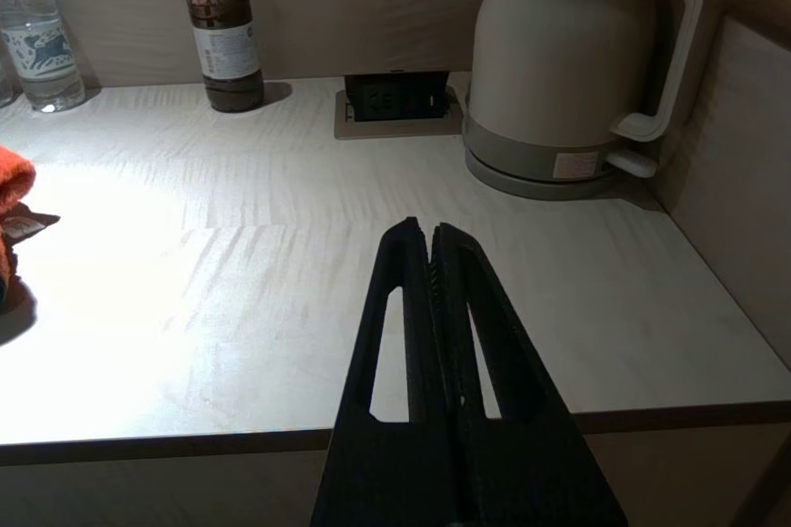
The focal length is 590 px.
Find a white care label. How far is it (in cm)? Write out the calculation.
Pixel: (228, 59)
Edge pixels: (199, 56), (255, 46)
Apparent size = √((255 − 199)² + (56 − 46)²) = 57 px
True size ≈ 5.9 cm
Distance = focal length × true size ÷ apparent size = 590 × 5.9 ÷ 57 = 61.1 cm
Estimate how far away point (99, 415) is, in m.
0.331
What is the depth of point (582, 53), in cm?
42.2
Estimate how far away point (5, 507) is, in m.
0.343
